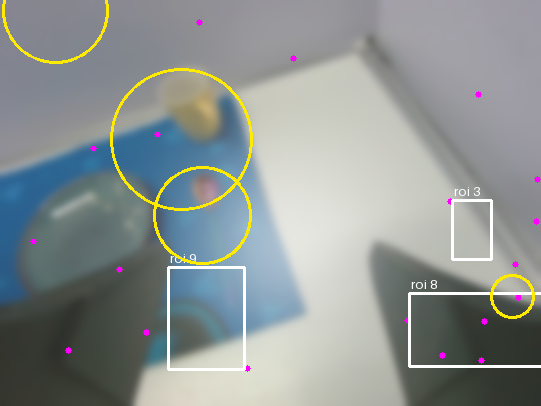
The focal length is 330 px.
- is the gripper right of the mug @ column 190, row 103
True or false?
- true
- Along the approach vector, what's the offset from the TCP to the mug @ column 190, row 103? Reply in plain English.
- Only counting the approach direction, the mug @ column 190, row 103 is forward of the fingertip plane by 34.4 centimeters.
